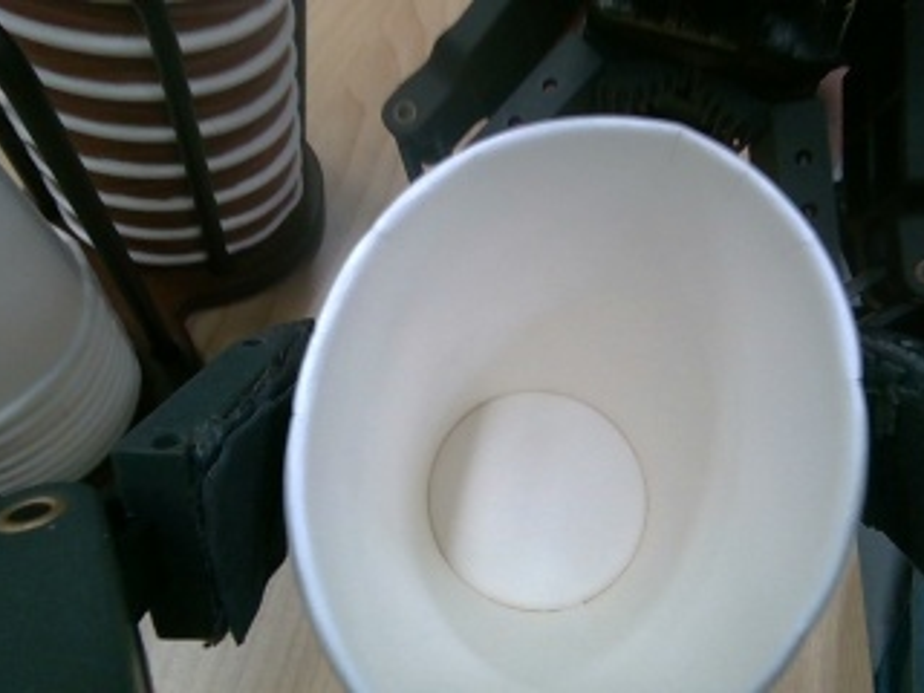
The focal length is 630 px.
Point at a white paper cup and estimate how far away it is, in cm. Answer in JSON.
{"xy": [578, 446], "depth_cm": 13.1}
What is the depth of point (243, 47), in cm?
17.1
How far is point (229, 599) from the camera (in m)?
0.071
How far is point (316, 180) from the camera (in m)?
0.257
